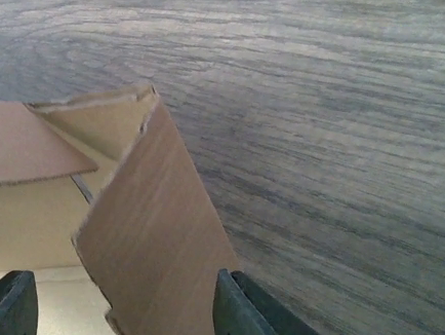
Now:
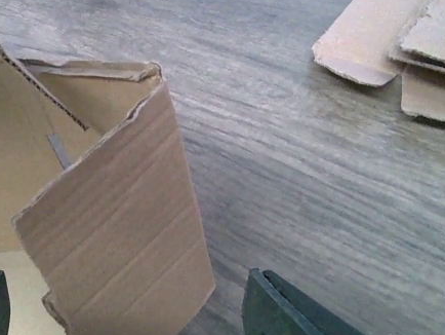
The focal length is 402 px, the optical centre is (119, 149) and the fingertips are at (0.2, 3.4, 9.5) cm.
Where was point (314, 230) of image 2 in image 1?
[338, 120]
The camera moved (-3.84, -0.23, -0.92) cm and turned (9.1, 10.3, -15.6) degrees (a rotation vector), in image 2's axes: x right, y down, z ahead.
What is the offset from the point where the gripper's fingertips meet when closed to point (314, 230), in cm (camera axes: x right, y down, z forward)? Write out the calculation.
In image 1: (338, 120)
Lens distortion: small
Without the rotation = (338, 120) rotated by (-9.1, -10.3, 15.6) degrees = (246, 230)
Shift in x = 246 − 314 = -68 px
Pixels from centre = 246 − 119 = 127 px
Depth = (focal length × move right − pixels from centre × move ahead) ÷ shift = (402 × (-3.84) − 127 × (-0.92)) ÷ (-68) = (-1543.68 − (-116.84)) ÷ (-68) = -1426.84 ÷ (-68) = 21.0 cm
Right of the camera ≈ 10.3 cm
Down from the camera ≈ 4.2 cm
From the fingertips = (right, down, depth) − fingertips = (10.3, 4.2, 21.0) − (0.2, 3.4, 9.5) = (10.1, 0.8, 11.5) cm
Would closing now pinch that exact spot? no
